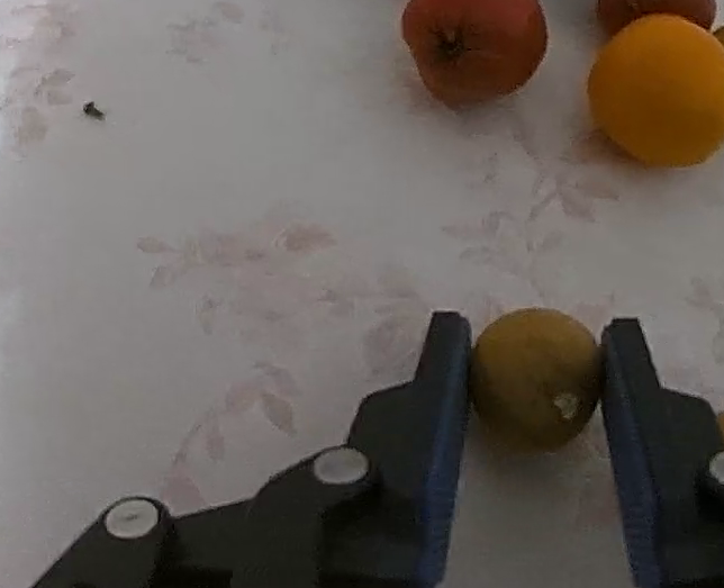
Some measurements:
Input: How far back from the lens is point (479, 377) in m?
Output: 0.114
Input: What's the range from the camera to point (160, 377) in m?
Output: 0.132
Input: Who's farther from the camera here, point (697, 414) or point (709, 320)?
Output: point (709, 320)
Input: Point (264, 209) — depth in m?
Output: 0.146
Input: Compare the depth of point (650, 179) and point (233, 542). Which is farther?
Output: point (650, 179)
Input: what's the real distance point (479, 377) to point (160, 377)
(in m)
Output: 0.062
